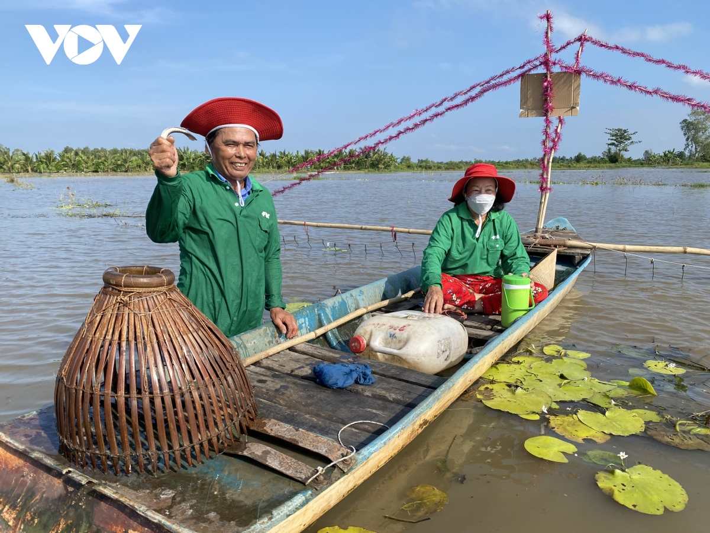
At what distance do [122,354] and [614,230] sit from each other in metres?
11.7

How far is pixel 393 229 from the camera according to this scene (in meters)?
7.90

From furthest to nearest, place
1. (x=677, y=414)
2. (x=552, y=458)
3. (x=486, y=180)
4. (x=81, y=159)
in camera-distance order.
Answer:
1. (x=81, y=159)
2. (x=486, y=180)
3. (x=677, y=414)
4. (x=552, y=458)

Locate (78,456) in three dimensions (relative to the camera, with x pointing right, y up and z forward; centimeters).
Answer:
(-109, -75, 192)

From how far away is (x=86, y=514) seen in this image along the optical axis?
1788mm

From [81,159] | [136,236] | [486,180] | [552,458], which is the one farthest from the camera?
[81,159]

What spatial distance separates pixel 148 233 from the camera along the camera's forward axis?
2621 millimetres

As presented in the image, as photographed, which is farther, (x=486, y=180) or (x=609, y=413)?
(x=486, y=180)

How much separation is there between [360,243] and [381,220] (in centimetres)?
311

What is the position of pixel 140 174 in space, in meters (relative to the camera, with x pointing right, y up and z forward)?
(-20.42, 8.76, 46.41)

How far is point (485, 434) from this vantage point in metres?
3.23

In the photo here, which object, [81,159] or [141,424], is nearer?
[141,424]

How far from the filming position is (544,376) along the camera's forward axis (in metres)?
3.94

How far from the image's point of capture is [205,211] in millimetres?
2754

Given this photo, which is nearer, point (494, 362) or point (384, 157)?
point (494, 362)

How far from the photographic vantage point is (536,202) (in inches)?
718

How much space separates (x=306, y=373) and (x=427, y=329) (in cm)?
91

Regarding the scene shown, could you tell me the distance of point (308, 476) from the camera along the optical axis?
1989mm

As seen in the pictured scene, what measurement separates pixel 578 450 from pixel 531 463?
1.12ft

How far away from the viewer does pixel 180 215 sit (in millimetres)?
2703

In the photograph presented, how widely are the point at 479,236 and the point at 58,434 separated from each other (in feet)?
12.3

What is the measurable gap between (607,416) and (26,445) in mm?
3362

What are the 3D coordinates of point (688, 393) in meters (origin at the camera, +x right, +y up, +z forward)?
(2.57, -0.98, 3.75)
